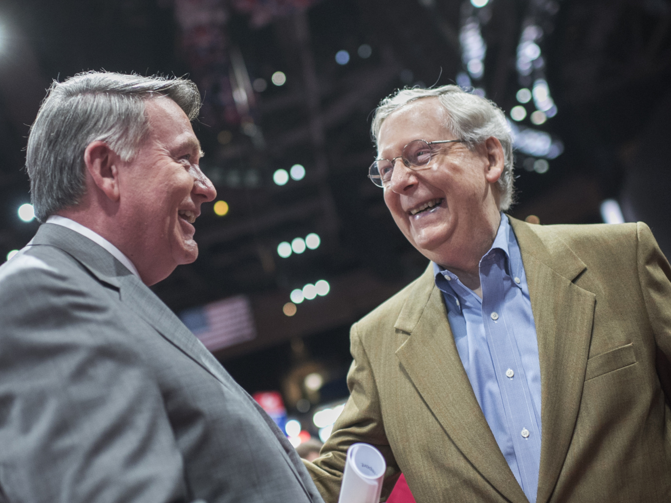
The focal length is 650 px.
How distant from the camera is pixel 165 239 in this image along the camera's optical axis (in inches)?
53.2

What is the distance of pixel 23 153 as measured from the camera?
5332 millimetres

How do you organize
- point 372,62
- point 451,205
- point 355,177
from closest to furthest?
point 451,205, point 372,62, point 355,177

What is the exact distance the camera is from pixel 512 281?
1.79 metres

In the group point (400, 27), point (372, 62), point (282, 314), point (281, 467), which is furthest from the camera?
point (282, 314)

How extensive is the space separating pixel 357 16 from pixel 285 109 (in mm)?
1757

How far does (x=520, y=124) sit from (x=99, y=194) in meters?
7.89

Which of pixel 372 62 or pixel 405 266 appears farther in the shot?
pixel 405 266

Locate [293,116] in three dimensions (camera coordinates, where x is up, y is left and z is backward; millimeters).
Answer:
(1735, 556, -8341)

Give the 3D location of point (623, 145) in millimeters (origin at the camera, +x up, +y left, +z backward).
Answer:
(1364, -3682, -8688)

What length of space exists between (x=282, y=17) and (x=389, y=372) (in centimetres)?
535

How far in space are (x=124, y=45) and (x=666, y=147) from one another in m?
5.49

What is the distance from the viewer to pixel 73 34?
4.94 m

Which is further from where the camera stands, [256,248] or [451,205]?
[256,248]

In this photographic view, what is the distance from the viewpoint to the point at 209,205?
9.43 m

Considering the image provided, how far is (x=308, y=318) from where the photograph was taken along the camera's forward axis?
1327 cm

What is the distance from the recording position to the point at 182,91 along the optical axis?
4.92ft

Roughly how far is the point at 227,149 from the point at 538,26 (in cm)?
389

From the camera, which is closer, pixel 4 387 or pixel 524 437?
pixel 4 387

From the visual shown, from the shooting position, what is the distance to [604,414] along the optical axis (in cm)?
156

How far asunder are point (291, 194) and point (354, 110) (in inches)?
83.6

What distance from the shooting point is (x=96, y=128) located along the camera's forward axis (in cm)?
131

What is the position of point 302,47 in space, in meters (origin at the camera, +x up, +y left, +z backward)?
(2.22, 0.36, -7.06)
